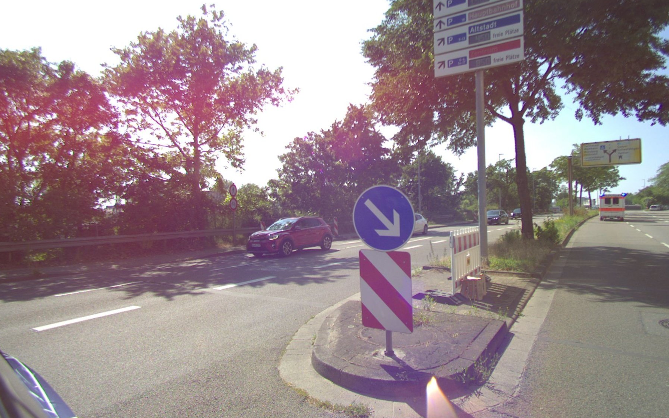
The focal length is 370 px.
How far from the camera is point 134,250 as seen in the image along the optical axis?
1575 cm

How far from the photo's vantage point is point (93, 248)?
1443cm

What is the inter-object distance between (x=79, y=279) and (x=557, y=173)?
169ft

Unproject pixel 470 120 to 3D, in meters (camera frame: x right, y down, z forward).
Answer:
(6.86, -4.33, 18.79)

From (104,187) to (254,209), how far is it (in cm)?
839

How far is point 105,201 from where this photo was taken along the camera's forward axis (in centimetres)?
1544

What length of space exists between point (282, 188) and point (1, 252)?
51.8ft

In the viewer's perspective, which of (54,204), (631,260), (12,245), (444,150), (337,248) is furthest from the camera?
(444,150)

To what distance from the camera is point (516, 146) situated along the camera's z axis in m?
14.6

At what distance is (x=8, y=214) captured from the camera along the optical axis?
12.4 metres

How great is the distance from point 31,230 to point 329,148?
845 inches

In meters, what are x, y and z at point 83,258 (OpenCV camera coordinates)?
(-9.24, 1.75, 13.77)

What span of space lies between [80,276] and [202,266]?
11.7 feet

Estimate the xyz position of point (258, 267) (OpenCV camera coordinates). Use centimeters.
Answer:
(-246, 184, 1220)

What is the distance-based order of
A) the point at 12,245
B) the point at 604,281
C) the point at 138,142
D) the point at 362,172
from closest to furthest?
1. the point at 604,281
2. the point at 12,245
3. the point at 138,142
4. the point at 362,172

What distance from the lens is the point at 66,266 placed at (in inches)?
502

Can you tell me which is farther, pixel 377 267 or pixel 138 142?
pixel 138 142

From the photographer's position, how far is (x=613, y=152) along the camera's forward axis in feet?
111

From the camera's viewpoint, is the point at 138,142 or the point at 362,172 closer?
the point at 138,142

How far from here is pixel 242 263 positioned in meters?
13.5

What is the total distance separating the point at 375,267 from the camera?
35.7 ft

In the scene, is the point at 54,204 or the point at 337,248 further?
the point at 337,248

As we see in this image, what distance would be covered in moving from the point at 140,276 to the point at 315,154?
20.7 m
